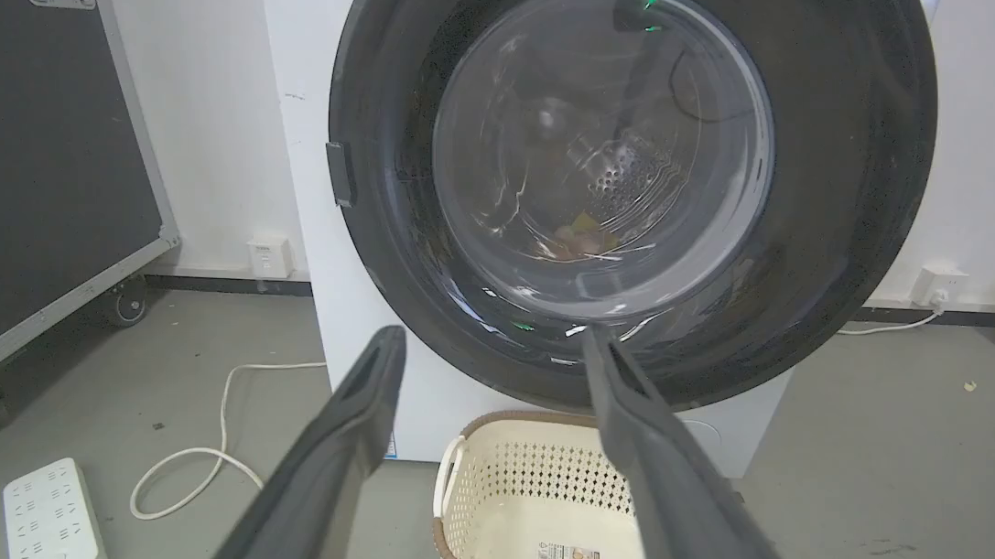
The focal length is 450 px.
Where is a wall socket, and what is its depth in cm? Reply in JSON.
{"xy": [939, 278], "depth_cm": 106.0}
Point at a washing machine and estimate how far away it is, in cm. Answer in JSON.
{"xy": [626, 162], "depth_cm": 48.7}
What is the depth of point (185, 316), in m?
1.131
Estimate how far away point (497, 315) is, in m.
0.528
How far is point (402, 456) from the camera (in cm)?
69.8
